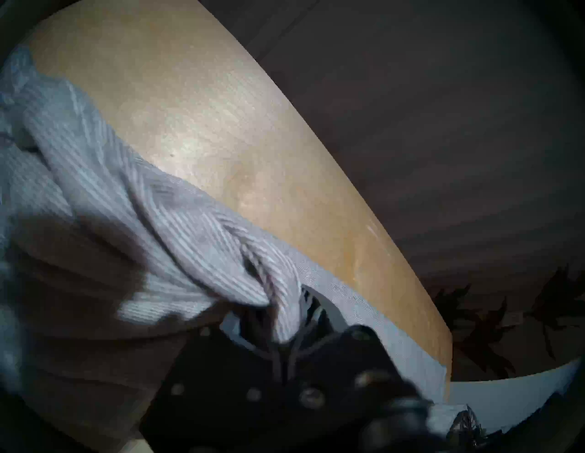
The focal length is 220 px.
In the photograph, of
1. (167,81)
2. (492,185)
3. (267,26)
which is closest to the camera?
(167,81)

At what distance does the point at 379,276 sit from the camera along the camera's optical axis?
36.9 cm

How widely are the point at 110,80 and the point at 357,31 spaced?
2.317ft

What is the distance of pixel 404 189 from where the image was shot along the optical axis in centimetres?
91.8

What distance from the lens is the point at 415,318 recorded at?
453 millimetres

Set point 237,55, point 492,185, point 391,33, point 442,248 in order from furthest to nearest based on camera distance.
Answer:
point 442,248
point 492,185
point 391,33
point 237,55

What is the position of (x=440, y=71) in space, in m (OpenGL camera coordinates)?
(0.453, 0.461, -0.561)

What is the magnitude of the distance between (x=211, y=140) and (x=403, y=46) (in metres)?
0.69

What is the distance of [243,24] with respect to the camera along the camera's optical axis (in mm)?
630

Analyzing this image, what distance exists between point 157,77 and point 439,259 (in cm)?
140.4

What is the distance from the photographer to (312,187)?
0.966 feet

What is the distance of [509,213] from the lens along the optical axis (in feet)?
2.63

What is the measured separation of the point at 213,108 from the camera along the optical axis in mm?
211

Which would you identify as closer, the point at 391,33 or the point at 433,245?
the point at 391,33

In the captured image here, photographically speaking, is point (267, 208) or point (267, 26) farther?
point (267, 26)

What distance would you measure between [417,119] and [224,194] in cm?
77.6

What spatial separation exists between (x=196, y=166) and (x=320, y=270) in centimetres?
16.1

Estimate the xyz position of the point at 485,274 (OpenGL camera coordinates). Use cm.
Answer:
(113.8, -28.3, -112.2)

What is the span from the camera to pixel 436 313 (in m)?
0.58

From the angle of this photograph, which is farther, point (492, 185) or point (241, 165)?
point (492, 185)

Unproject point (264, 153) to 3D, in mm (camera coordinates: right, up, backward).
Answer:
(-28, 80, -245)

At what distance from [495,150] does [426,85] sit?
13.92 inches

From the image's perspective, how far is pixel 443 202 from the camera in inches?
35.19
